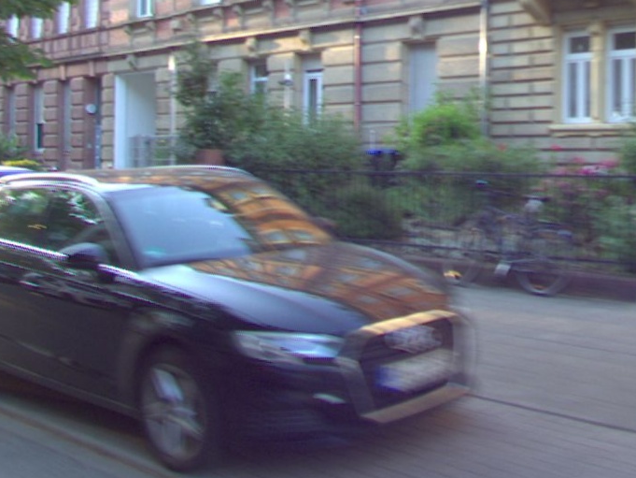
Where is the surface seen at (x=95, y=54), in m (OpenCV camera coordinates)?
(-7.00, -5.75, 30.61)

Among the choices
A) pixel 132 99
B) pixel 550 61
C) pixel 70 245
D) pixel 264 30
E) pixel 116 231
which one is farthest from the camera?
pixel 132 99

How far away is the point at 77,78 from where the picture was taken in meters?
31.6

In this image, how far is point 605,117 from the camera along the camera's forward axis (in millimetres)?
16763

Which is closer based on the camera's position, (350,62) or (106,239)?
(106,239)

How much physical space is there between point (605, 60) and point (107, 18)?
18.3m

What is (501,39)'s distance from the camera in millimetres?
18156

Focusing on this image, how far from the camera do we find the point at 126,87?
30.5 metres

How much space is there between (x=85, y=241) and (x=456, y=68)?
46.0 ft

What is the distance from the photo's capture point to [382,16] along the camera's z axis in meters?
20.8

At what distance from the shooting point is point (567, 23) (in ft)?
55.8

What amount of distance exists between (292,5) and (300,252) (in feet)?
59.6

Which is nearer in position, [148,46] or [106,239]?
[106,239]

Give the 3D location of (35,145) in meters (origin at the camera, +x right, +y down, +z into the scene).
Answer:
(-9.92, -3.30, 34.85)

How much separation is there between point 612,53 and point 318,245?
41.2 ft

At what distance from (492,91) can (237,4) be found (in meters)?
8.62

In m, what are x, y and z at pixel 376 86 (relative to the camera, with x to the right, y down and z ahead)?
(1.34, -3.35, 21.01)

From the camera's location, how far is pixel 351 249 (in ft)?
19.1

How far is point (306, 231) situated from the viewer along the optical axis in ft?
20.2

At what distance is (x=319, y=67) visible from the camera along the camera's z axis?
22.8 m

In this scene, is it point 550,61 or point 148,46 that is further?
point 148,46

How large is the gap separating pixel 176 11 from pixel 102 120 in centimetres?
518

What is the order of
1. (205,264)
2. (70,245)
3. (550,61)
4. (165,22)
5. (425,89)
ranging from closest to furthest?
(70,245) → (205,264) → (550,61) → (425,89) → (165,22)
